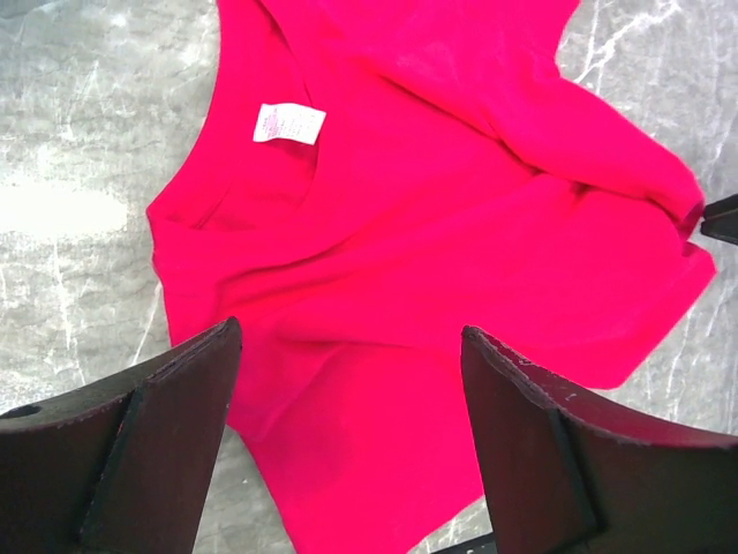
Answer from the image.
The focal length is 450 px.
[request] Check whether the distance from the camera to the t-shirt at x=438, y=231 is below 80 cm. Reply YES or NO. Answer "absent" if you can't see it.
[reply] YES
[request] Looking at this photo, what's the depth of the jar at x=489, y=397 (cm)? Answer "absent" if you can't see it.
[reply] absent
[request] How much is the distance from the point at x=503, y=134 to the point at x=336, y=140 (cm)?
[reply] 14.9
